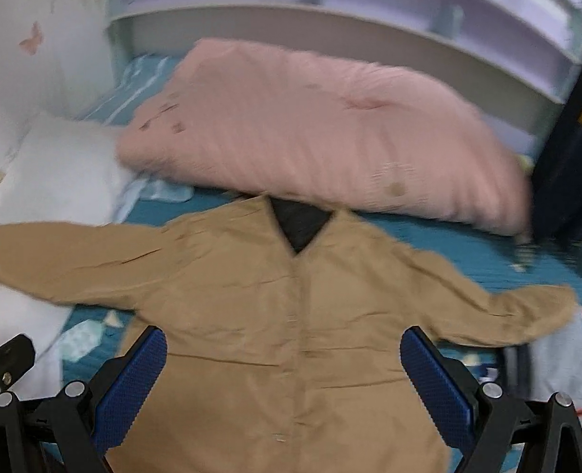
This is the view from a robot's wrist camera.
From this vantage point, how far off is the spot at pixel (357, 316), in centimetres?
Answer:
It's about 42.6 centimetres away.
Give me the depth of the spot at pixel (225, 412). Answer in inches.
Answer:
Roughly 12.1 inches.
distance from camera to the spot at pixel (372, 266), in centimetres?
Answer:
Close to 50.1 centimetres.
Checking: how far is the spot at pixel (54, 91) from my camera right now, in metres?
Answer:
It's about 0.551 metres away.
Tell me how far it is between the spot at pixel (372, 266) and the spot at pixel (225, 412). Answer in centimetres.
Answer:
Just about 33.9 centimetres.
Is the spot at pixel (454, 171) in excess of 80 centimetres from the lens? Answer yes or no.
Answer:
no
